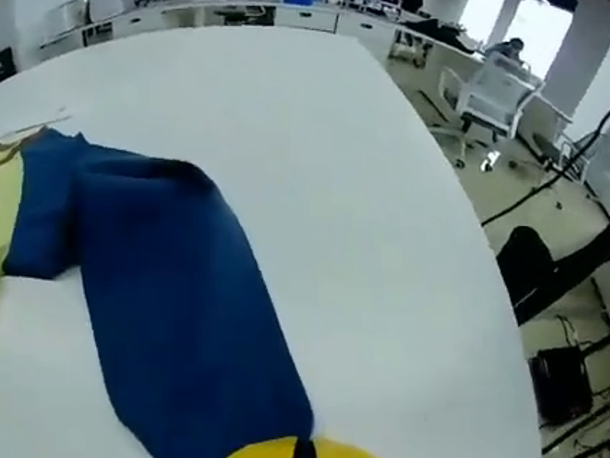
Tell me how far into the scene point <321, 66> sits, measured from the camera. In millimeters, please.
I'd estimate 455 mm.
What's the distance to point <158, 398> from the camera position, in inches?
3.9 in from the camera.
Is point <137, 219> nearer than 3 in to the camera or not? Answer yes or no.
no
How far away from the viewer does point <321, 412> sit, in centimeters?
Roughly 11.5 cm.
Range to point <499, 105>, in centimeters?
Depth: 169.5 cm.
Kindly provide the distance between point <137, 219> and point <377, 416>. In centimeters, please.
That's roughly 17.0 cm.
